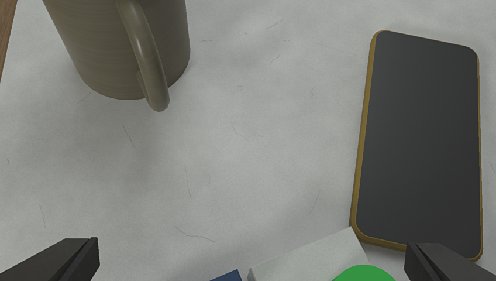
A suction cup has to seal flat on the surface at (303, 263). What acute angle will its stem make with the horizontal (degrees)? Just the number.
90

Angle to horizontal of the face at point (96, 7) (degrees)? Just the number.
90

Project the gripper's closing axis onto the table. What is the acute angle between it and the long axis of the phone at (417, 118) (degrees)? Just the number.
79

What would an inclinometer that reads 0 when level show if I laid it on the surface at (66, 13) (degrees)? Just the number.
90

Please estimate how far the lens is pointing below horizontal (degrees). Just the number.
63

